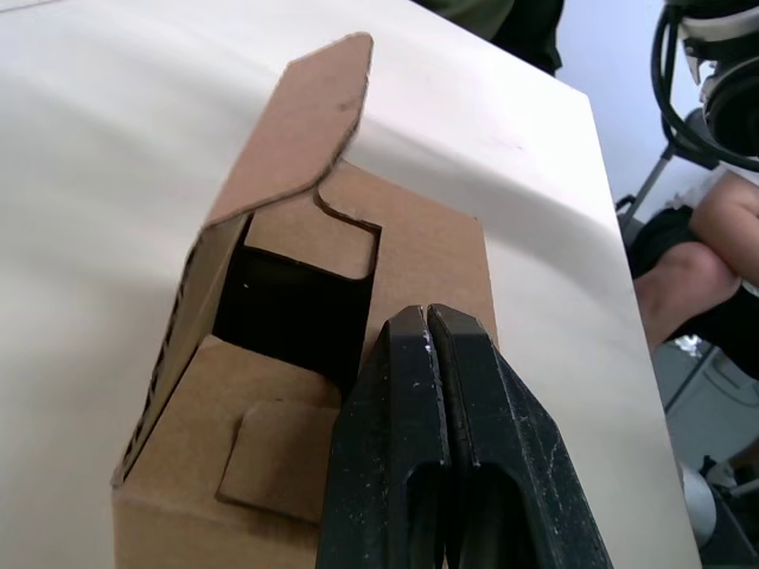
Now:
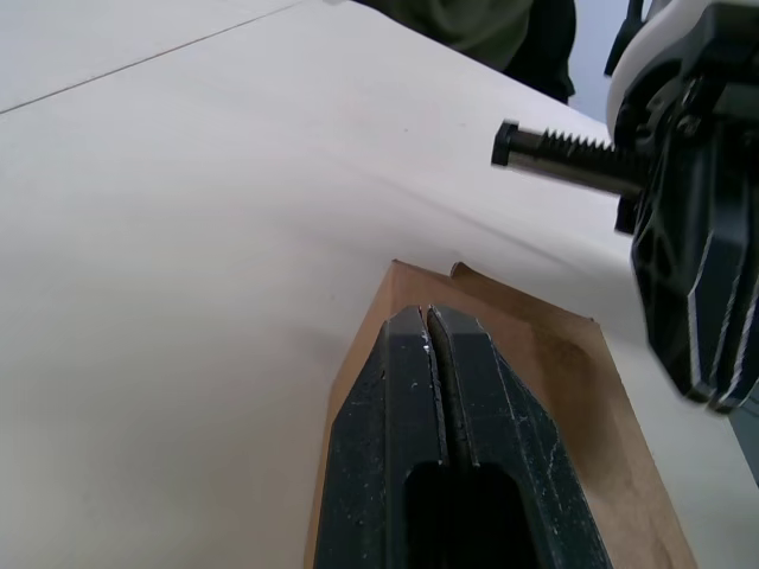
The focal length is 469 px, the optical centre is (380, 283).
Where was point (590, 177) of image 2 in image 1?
moved
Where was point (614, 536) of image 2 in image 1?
hidden
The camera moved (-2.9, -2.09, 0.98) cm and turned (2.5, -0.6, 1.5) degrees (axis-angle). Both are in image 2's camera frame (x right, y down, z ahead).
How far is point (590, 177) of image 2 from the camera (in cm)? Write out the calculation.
Same point in image 1: it moved, so can't triangulate
Estimated depth ≈ 15.0 cm
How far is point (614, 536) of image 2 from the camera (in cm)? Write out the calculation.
Same point in image 1: hidden, so can't triangulate
Estimated depth ≈ 9.9 cm
